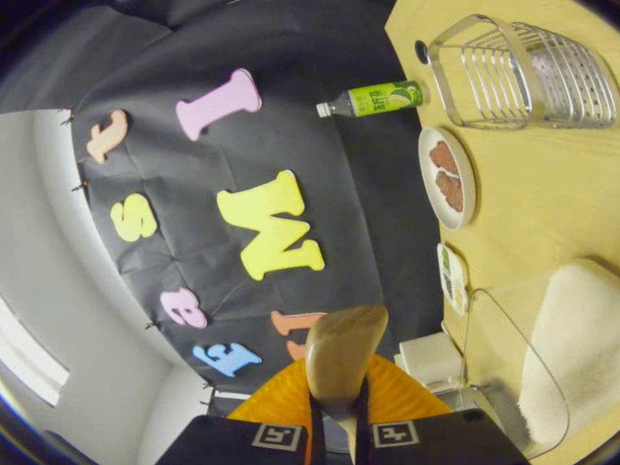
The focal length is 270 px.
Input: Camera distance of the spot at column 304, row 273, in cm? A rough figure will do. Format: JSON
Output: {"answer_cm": 86}
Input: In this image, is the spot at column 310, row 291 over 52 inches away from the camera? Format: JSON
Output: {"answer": false}
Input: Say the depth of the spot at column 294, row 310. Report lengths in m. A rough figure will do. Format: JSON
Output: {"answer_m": 0.90}
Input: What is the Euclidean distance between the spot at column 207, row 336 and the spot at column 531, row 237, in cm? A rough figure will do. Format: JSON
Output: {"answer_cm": 126}
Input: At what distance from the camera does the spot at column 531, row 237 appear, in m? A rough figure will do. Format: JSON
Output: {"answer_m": 0.23}
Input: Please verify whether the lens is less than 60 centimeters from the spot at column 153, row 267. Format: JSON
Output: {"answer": false}
